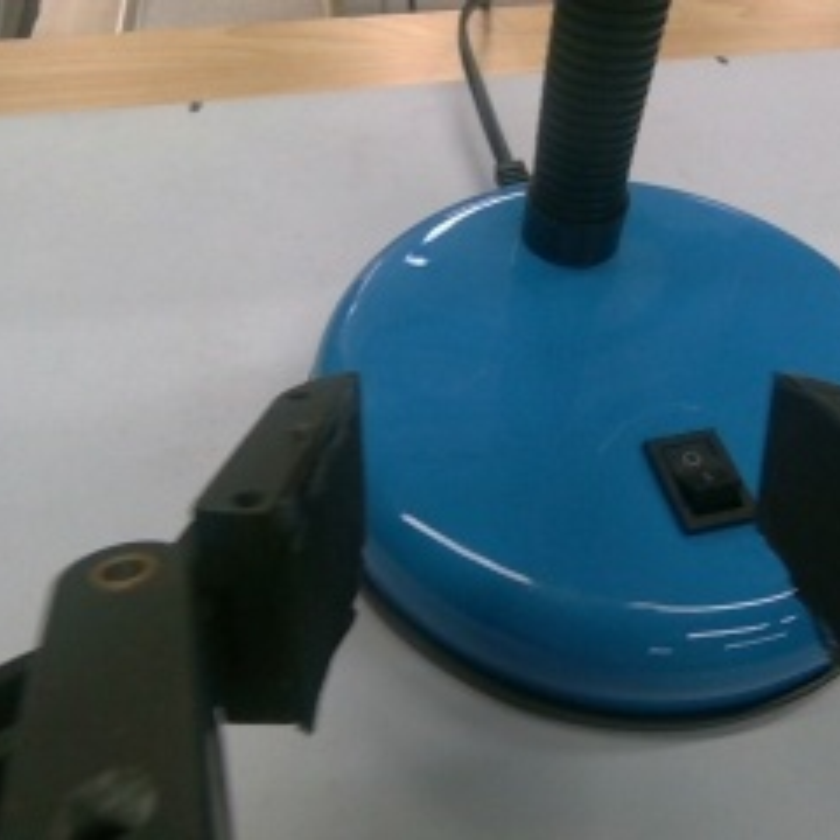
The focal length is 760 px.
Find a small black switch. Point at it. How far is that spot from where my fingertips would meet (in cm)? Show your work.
Where the fingertips would meet: at (554, 433), depth ≈ 11.2 cm
Small black switch: at (694, 467), depth ≈ 14.3 cm
Forward = object depth - fingertip depth = 14.3 - 11.2 = 3.1 cm
Right of the fingertips ≈ 2.9 cm
Down from the fingertips ≈ 0.7 cm
Total distance = √(forward² + right² + down²) = √(3.1² + 2.9² + 0.7²) = 4.3 cm
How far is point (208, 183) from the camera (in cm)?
23.6
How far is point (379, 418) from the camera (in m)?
0.151
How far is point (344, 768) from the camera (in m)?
0.131
